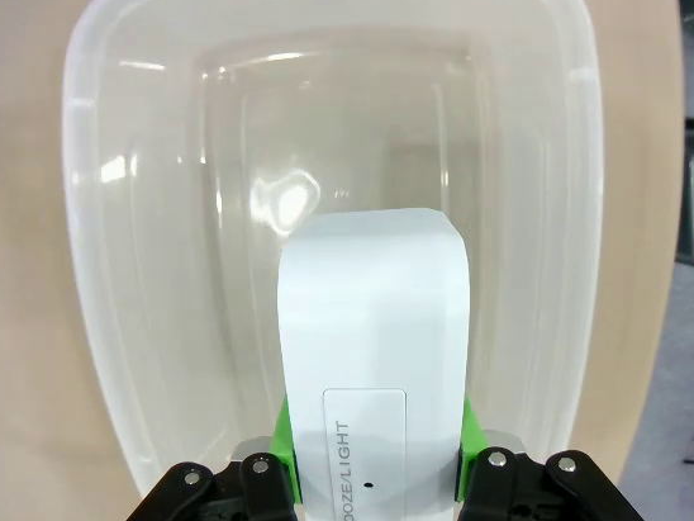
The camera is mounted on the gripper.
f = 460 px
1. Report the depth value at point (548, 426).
18.7 centimetres
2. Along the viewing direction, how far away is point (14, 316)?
31.3 centimetres
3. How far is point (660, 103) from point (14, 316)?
49.9 centimetres
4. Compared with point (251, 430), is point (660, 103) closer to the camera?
yep
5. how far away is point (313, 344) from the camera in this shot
10.7 centimetres
